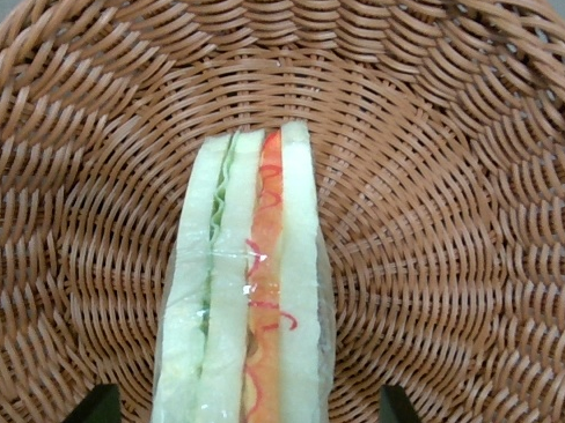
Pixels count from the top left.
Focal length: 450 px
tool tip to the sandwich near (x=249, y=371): 4cm
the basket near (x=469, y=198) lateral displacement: 10cm right
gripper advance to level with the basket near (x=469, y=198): 5cm
